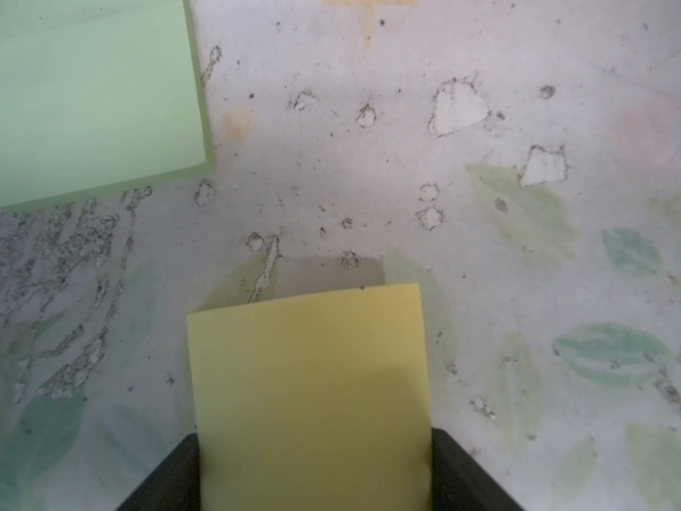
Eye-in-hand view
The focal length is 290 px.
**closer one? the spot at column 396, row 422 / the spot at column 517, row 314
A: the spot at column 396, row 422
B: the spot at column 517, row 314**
A

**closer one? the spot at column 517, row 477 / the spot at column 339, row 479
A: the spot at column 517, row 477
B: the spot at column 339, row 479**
B

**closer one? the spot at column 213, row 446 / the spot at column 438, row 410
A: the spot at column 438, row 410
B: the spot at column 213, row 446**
B

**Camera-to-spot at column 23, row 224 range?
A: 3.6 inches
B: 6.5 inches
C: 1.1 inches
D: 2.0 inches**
A

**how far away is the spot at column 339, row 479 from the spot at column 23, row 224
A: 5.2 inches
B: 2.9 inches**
A

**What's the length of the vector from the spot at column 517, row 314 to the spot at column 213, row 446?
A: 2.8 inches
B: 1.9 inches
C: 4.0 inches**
C

